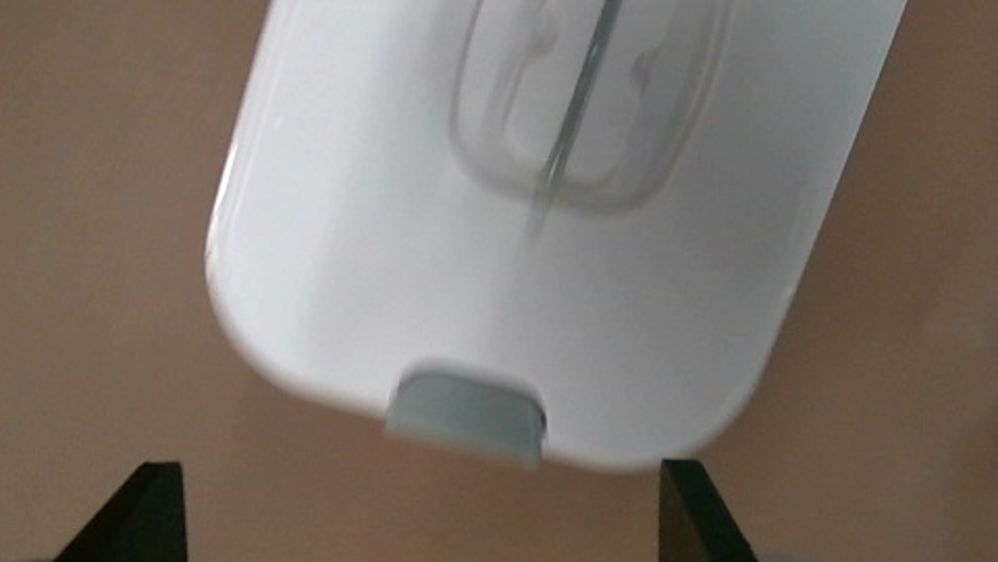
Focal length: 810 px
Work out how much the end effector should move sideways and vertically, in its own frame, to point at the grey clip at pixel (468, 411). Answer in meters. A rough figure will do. Right by 0.01 m, then down by 0.05 m
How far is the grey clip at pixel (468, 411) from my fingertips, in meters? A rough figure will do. About 0.16 m
